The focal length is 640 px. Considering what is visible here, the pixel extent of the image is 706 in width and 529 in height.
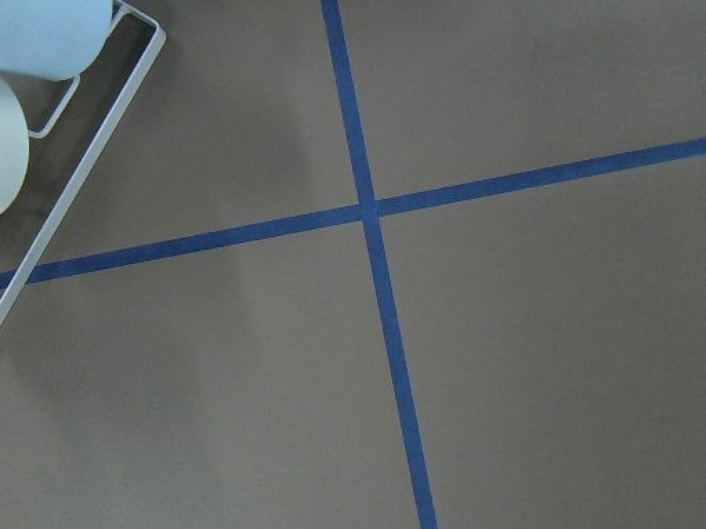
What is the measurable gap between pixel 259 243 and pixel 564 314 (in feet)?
0.609

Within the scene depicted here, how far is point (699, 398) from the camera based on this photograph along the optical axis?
378 mm

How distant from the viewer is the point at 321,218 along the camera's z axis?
1.259ft

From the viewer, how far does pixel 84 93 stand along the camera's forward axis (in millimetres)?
385

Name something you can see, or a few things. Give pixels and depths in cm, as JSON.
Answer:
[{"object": "cup rack", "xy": [73, 185], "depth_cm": 37.9}]

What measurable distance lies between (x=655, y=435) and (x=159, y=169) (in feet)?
1.095

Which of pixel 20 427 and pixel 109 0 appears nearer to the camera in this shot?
pixel 109 0

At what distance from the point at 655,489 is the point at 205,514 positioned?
267 mm

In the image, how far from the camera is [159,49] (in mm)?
385

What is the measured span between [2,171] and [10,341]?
0.140m

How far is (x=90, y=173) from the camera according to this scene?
1.266ft

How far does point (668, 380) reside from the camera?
379mm

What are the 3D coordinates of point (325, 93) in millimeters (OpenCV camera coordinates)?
(-16, -102, 386)

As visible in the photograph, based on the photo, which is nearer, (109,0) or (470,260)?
(109,0)

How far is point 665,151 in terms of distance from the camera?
38.3 centimetres

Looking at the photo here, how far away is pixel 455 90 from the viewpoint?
0.385 metres

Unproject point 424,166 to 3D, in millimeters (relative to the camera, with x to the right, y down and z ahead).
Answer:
(43, -58, 384)
